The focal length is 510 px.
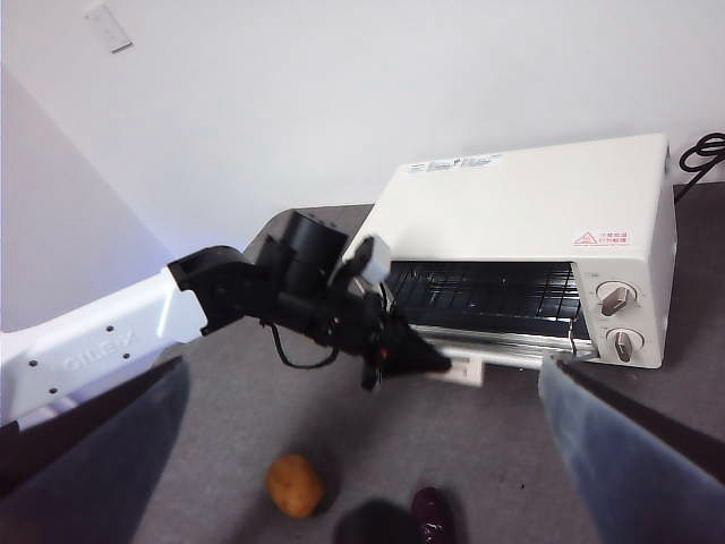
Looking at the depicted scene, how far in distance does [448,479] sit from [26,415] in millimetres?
444

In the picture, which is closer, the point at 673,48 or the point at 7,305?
the point at 673,48

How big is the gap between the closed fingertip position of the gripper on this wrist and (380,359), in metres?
0.376

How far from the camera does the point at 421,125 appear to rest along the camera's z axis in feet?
3.056

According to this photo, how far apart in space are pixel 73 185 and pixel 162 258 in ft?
1.154

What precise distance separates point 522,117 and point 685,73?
230mm

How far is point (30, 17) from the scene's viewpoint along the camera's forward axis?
116.6cm

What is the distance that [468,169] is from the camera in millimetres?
695

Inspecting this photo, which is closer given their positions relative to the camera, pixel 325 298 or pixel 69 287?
pixel 325 298

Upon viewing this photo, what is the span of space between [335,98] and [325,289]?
0.597m

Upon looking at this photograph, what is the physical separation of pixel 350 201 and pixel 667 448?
111.4 cm

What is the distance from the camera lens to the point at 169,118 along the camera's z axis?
122.0cm

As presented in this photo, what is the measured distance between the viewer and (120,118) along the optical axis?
51.07 inches

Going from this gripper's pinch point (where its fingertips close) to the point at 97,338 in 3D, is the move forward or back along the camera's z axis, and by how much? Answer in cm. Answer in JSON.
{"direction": "forward", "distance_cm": 28.3}

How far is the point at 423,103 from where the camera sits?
89.6 centimetres

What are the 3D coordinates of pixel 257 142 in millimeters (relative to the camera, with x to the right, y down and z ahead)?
(-257, -290, 1155)

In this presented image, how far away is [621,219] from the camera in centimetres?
51.5

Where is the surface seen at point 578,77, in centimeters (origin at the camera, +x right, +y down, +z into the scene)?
(30.2, -28.2, 75.1)

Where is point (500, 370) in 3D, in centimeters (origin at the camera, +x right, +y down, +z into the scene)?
(17.3, 13.4, 68.6)

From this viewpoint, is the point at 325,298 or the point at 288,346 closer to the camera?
the point at 325,298

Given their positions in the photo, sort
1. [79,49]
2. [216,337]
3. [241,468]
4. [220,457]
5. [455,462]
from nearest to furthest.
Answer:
[241,468] < [455,462] < [220,457] < [216,337] < [79,49]

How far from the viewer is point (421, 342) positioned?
1.665 ft

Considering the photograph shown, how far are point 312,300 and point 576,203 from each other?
0.310 m

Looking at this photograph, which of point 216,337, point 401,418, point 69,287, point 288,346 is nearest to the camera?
point 401,418

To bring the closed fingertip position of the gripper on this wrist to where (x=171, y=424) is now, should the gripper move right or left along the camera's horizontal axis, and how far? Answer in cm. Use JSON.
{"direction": "left", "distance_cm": 3.9}

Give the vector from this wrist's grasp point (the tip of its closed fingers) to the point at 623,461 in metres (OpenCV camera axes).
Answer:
(0.039, 0.001, -0.041)

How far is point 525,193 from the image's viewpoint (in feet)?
1.999
